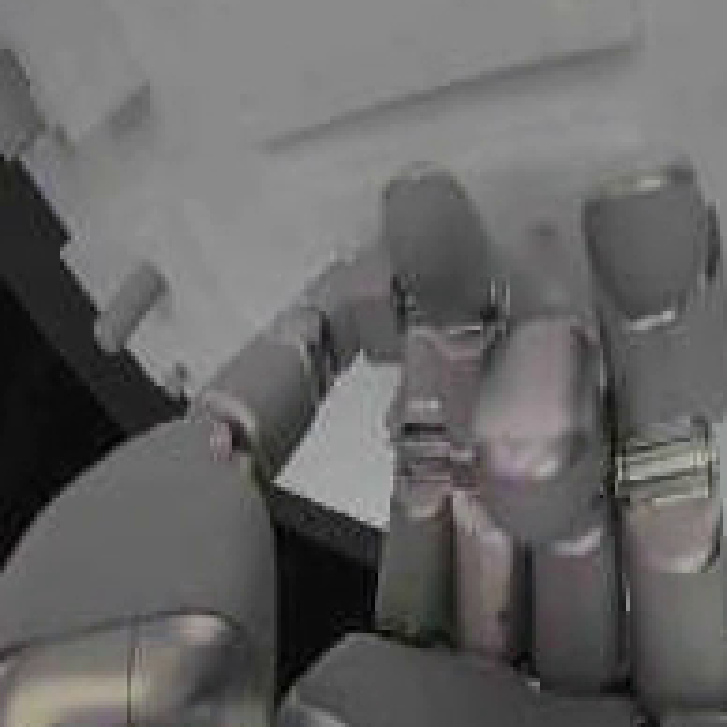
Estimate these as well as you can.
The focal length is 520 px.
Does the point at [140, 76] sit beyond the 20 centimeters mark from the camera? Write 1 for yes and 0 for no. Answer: 0
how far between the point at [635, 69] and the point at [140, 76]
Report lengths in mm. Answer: around 142 millimeters
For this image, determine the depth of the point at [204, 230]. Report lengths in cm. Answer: around 18.8 centimeters
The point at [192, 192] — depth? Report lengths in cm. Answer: around 17.5 centimeters
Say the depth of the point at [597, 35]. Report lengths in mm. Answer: around 74 millimeters
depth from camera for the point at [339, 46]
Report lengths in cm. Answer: around 10.3 centimeters
